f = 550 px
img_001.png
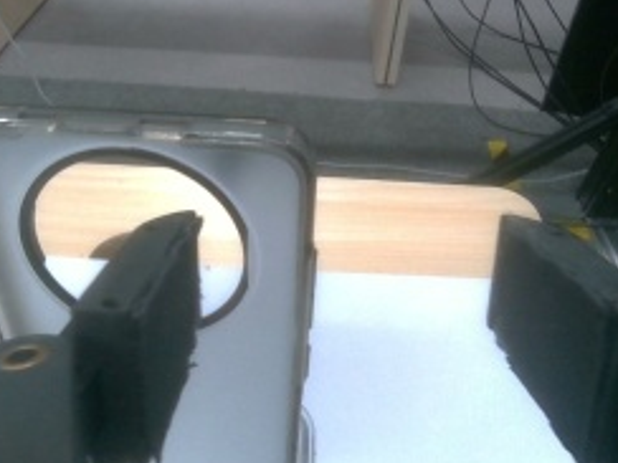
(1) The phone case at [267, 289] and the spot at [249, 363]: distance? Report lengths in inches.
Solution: 1 inch
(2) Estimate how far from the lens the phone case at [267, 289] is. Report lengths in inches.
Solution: 5 inches
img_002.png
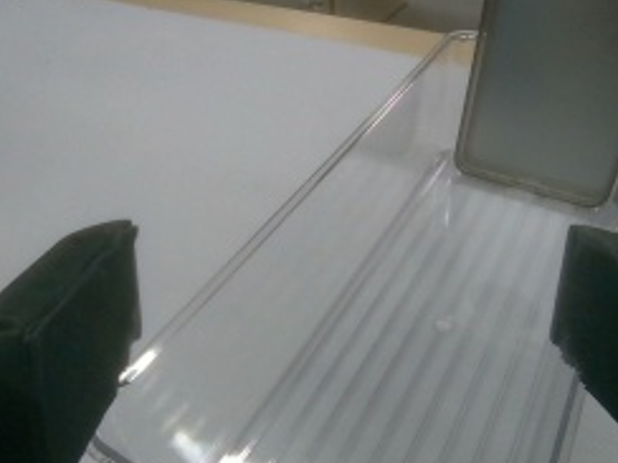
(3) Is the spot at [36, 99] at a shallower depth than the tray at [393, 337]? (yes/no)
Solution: no
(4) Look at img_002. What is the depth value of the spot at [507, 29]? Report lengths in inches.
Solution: 10 inches
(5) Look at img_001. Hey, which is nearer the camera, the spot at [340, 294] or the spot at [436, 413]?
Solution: the spot at [436, 413]
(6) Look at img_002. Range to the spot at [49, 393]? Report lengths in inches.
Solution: 3 inches
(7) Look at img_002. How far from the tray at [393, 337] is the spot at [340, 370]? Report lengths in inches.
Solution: 1 inch
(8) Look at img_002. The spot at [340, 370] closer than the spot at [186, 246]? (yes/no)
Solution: yes
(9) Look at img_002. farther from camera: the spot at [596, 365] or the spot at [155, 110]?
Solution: the spot at [155, 110]
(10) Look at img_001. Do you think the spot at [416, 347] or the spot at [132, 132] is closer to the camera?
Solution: the spot at [132, 132]
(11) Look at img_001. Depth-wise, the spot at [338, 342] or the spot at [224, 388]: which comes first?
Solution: the spot at [224, 388]
